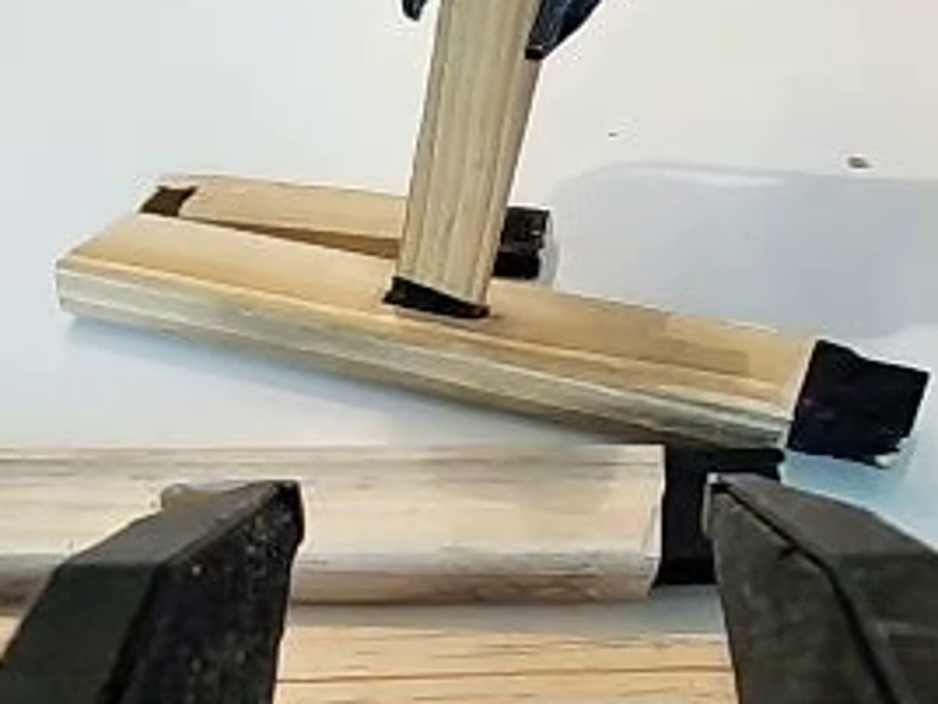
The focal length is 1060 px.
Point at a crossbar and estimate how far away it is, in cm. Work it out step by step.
Pixel: (498, 57)
Opposite edges: (432, 47), (538, 72)
Size in the image = √((538 − 432)² + (72 − 47)²) = 109 px
Physical size ≈ 2.5 cm
Distance = focal length × physical size ÷ size in the image = 1060 × 2.5 ÷ 109 = 24.3 cm
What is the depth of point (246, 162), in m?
0.37
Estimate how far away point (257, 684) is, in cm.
8.9
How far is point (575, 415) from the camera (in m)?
0.28
